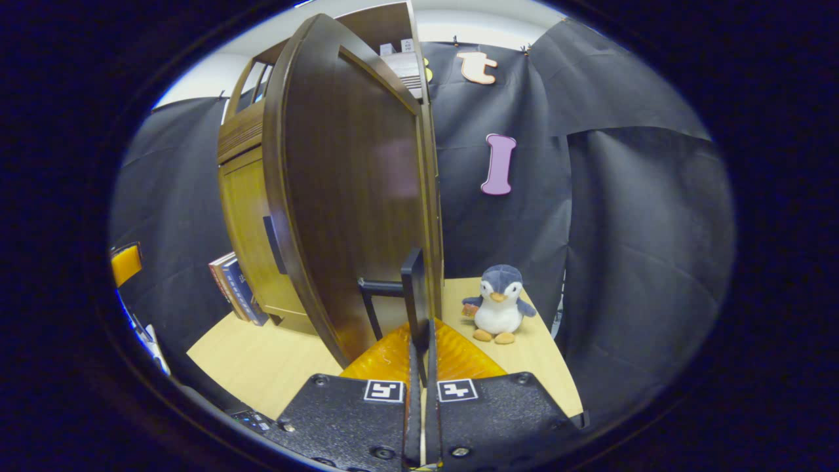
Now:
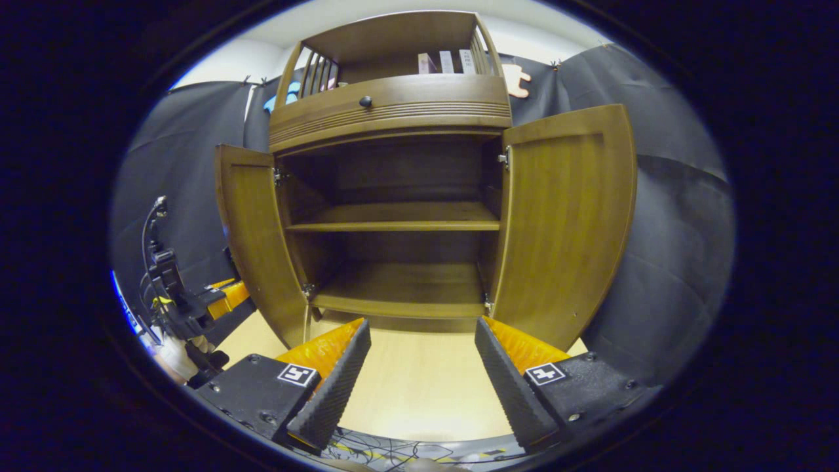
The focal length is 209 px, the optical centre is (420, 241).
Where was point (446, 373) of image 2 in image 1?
hidden
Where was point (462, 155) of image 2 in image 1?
hidden
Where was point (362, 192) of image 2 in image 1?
hidden
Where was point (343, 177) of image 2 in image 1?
hidden
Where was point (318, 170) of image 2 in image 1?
hidden
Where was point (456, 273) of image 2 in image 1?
hidden
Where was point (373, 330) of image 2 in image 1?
hidden
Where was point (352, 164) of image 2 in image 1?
hidden
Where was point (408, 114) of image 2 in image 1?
hidden
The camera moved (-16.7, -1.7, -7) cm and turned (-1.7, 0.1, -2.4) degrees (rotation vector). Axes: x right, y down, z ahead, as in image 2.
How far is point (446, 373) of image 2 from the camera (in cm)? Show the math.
Same point in image 1: hidden, so can't triangulate
Depth by eye: about 43.4 cm
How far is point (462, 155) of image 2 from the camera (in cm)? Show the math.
Same point in image 1: hidden, so can't triangulate
Depth by eye: about 70.9 cm
